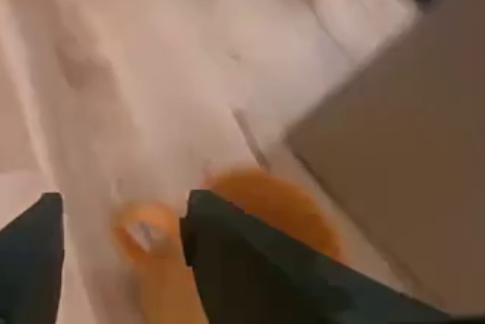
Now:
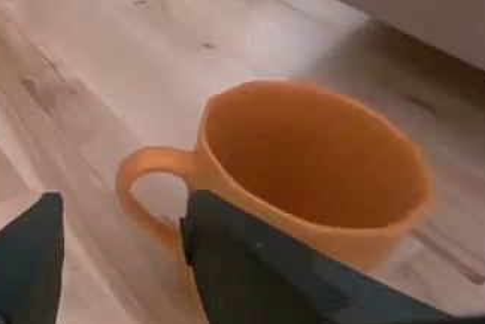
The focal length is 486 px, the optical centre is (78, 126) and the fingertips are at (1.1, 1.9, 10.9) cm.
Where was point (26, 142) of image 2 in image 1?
[46, 115]
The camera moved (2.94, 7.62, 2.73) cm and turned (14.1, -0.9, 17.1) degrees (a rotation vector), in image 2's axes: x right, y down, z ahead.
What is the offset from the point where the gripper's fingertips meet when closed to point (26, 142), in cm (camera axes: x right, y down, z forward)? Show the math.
Match in image 1: (46, 115)
Lens distortion: small
Without the rotation = (46, 115) rotated by (-14.1, 0.9, -17.1) degrees = (69, 244)
Parallax in y = 244 - 142 = 102 px
Pixels from centre = 244 - 126 = 118 px
Depth = (focal length * move down - pixels from centre * move ahead) / parallax = (486 * 7.62 - 118 * 2.73) / 102 = (3703.32 - 322.14) / 102 = 3381.18 / 102 = 33.1 cm
Right of the camera = (x - centre x) * depth / focal length = (26 - 78) * 33.1 / 486 = -3.5 cm
Down from the camera = (y - centre y) * depth / focal length = (142 - 126) * 33.1 / 486 = 1.1 cm
From the fingertips = (right, down, depth) - fingertips = (-3.5, 1.1, 33.1) - (1.1, 1.9, 10.9) = (-4.6, -0.8, 22.2) cm
If I closed now, would that point be between the fingertips? no
